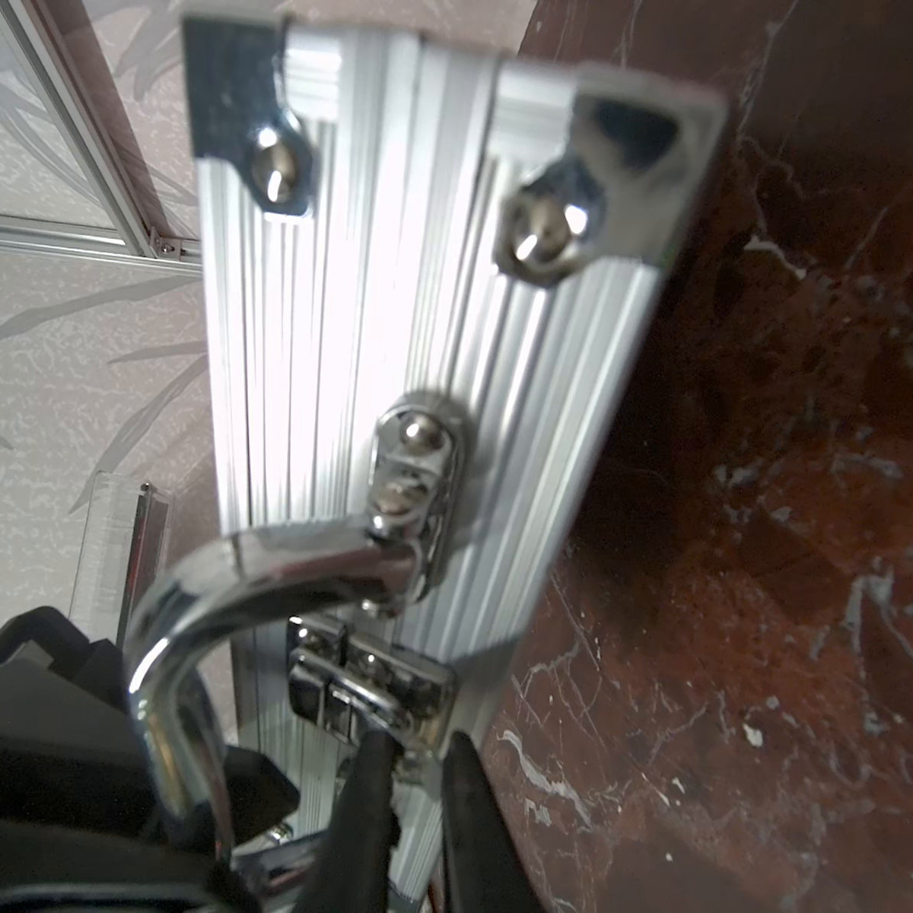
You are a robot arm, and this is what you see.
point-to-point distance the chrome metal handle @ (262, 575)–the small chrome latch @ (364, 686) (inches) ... 1.6
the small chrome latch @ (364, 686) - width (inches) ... 1.3
